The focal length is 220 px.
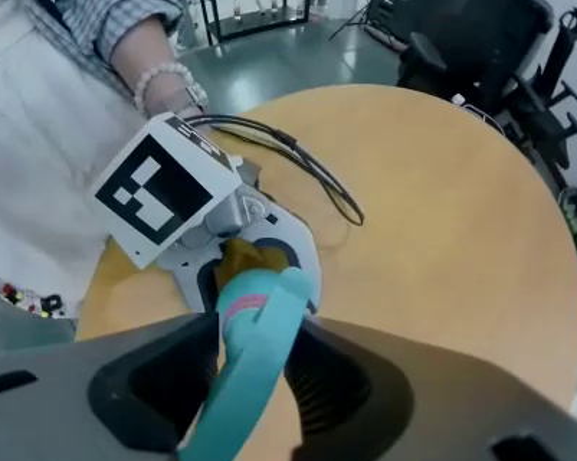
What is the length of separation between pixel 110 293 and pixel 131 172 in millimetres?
210

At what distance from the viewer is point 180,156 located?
8.9 cm

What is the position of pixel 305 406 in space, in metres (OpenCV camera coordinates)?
(0.011, 0.083, 0.090)

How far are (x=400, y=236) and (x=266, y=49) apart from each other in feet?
5.068

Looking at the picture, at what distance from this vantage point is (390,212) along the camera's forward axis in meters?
0.249

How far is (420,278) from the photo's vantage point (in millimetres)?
236

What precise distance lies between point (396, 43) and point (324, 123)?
1.687 meters

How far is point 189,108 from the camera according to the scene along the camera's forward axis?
0.415ft

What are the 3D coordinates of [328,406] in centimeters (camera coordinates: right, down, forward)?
(1.8, 6.9, 7.5)

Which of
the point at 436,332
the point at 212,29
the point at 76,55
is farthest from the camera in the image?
the point at 212,29

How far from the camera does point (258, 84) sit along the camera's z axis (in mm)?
1082

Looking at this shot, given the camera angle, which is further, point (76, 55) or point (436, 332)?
point (436, 332)

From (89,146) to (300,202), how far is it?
219 millimetres

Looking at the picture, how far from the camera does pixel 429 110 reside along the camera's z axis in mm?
292

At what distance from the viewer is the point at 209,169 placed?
0.097 metres

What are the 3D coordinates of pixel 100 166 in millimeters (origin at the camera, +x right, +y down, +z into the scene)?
(-168, -56, 145)

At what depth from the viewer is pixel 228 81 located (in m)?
1.083

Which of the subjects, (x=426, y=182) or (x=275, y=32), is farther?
(x=275, y=32)

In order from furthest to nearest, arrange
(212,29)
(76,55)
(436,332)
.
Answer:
(212,29) → (436,332) → (76,55)

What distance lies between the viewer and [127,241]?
0.328ft

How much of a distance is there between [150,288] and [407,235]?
29.9 centimetres

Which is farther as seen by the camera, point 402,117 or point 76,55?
point 402,117

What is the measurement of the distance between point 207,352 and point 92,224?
197mm
